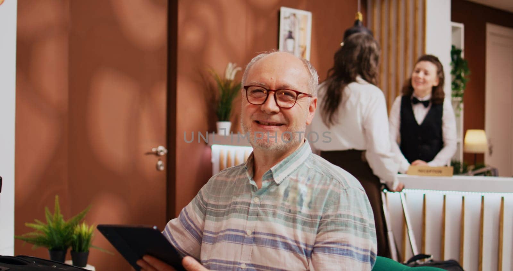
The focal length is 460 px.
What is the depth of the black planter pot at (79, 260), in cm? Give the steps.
Edges: (70, 254), (89, 254)
Actual size ≈ 9.2 cm
Size in pixels = 89 − 70 = 19 px
Depth = focal length × actual size ÷ size in pixels = 460 × 9.2 ÷ 19 = 222.7 cm
